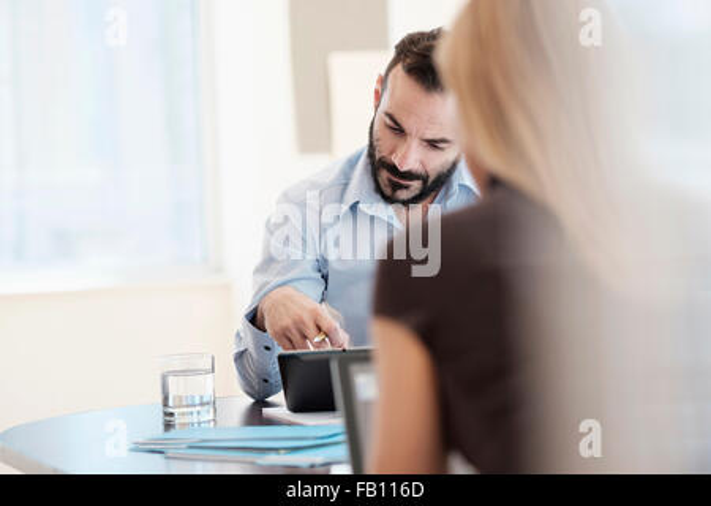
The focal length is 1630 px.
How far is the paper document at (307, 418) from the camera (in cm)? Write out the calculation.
Opposite edges: (262, 413), (342, 420)
True span ≈ 10.8 cm
Span in pixels = √((342 − 262)² + (420 − 413)²) = 80 px
Depth = focal length × true span ÷ span in pixels = 1630 × 10.8 ÷ 80 = 220.1 cm
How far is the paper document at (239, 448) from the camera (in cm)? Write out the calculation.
Opposite edges: (132, 449), (347, 445)
True span ≈ 26.2 cm
Span in pixels = √((347 − 132)² + (449 − 445)²) = 215 px
Depth = focal length × true span ÷ span in pixels = 1630 × 26.2 ÷ 215 = 198.6 cm
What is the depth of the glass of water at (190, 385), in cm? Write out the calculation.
Opposite edges: (187, 352), (187, 425)
True span ≈ 10.1 cm
Span in pixels = 425 − 352 = 73 px
Depth = focal length × true span ÷ span in pixels = 1630 × 10.1 ÷ 73 = 225.5 cm
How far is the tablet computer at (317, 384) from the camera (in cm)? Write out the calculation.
Opposite edges: (278, 364), (371, 359)
True span ≈ 12.5 cm
Span in pixels = √((371 − 278)² + (364 − 359)²) = 93 px
Depth = focal length × true span ÷ span in pixels = 1630 × 12.5 ÷ 93 = 219.1 cm
